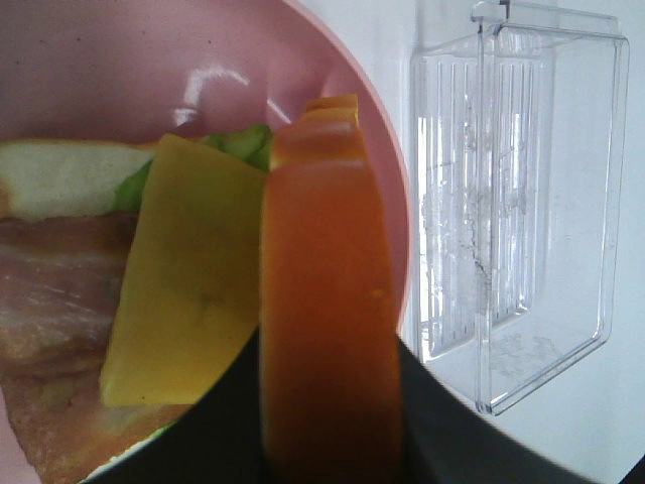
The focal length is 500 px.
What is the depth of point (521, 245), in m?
0.339
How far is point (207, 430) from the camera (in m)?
0.072
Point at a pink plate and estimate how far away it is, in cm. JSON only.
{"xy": [106, 70], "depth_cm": 16.0}
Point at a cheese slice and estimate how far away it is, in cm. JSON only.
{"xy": [186, 315], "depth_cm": 13.6}
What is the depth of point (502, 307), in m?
0.336
